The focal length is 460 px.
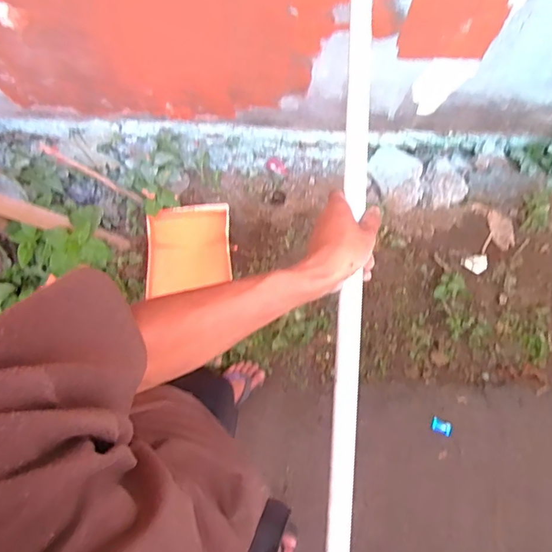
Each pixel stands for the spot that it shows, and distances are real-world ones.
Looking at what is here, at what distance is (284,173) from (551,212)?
0.929m

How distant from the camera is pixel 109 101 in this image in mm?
1522

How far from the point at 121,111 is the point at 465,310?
1346 mm

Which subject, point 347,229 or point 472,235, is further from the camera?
point 472,235

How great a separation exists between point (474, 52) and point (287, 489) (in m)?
1.333

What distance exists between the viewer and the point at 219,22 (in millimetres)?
1248

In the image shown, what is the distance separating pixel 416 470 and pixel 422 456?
0.042m

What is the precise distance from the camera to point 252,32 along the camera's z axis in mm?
1264

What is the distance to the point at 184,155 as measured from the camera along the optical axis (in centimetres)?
163.9

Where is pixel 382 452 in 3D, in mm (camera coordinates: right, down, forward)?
(320, 536, 1491)

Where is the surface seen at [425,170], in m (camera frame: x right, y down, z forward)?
(0.518, -0.374, 1.632)

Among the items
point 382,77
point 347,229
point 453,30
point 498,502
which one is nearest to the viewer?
point 347,229

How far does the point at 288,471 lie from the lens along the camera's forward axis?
4.805 ft

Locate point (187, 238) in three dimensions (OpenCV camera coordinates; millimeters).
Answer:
(-301, -131, 1543)

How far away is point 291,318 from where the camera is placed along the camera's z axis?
1.438m

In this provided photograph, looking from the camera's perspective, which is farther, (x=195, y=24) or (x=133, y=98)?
(x=133, y=98)

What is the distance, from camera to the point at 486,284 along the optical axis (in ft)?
5.193

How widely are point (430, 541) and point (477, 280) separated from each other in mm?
794

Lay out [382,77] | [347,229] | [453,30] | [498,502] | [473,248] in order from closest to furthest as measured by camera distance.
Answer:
[347,229] < [453,30] < [382,77] < [498,502] < [473,248]

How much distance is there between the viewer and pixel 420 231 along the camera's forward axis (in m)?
1.628

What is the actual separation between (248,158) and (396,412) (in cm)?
98.9

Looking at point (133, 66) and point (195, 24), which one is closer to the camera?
point (195, 24)

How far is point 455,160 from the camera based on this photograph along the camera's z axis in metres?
1.676
